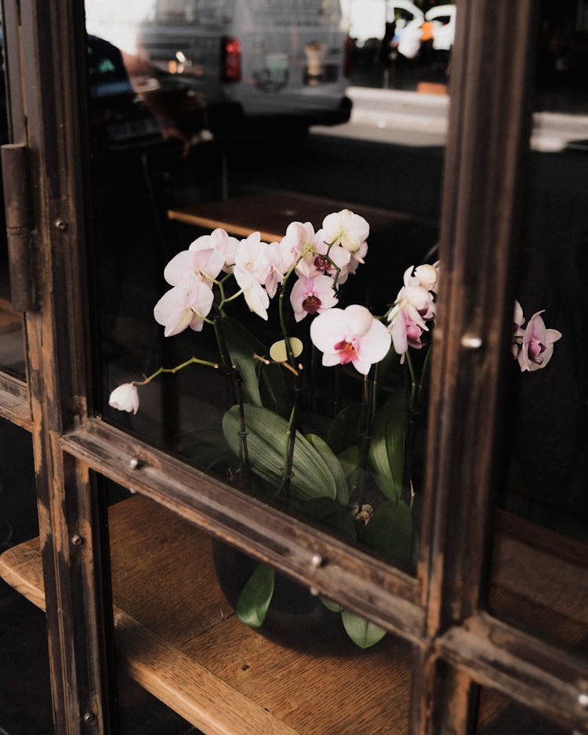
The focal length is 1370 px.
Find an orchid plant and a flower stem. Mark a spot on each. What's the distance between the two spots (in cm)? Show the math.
Orchid plant: at (317, 385), depth ≈ 166.7 cm
Flower stem: at (236, 392), depth ≈ 167.4 cm
Difference in the image plane ≈ 9.9 cm
Depth difference = 167.4 − 166.7 = 0.7 cm
Distance = √(difference in the image plane² + depth difference²) = √(9.9² + 0.7²) = 9.9 cm
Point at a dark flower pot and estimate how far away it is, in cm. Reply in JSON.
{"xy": [284, 608], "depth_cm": 151.5}
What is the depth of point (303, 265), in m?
1.66
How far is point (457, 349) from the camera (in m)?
1.21
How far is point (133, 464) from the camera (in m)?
1.53
